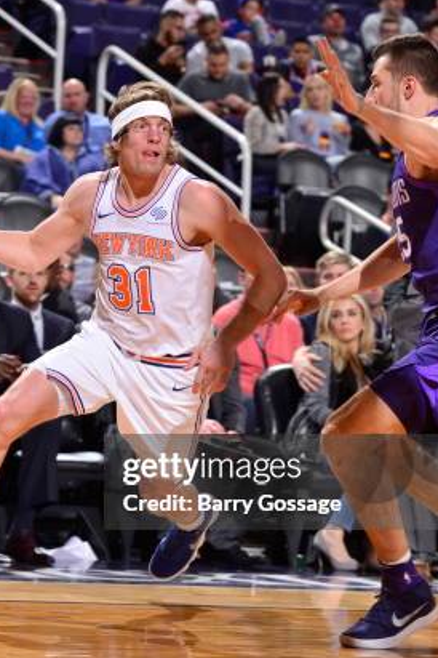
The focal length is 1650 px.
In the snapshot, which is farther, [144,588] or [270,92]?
[270,92]

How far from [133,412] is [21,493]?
1.99 meters

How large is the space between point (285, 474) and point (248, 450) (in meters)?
0.33

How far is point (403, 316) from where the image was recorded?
332 inches

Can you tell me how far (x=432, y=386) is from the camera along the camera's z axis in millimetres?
5120

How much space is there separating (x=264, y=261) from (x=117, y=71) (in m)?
8.23

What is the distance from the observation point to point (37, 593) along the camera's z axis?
6585 millimetres

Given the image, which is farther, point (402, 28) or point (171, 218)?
point (402, 28)

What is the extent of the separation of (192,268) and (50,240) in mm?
531

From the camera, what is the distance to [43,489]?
7.89 meters

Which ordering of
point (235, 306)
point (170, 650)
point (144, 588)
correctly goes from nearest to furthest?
point (170, 650), point (144, 588), point (235, 306)

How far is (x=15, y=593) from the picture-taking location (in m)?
6.54

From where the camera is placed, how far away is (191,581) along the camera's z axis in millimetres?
7374

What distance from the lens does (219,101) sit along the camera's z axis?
43.4 ft

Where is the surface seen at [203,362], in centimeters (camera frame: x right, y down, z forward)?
(-5, 12, 591)

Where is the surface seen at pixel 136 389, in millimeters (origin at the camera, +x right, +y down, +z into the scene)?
(-300, 222, 6004)

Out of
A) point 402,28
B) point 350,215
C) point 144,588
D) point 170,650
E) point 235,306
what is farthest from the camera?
point 402,28

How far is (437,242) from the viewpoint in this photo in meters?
5.20

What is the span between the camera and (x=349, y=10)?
16751 mm

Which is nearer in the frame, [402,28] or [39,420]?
[39,420]

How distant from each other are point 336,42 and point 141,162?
9.76m

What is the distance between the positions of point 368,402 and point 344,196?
7.12 metres

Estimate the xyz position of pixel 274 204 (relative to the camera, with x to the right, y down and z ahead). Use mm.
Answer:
(425, -960, 12688)
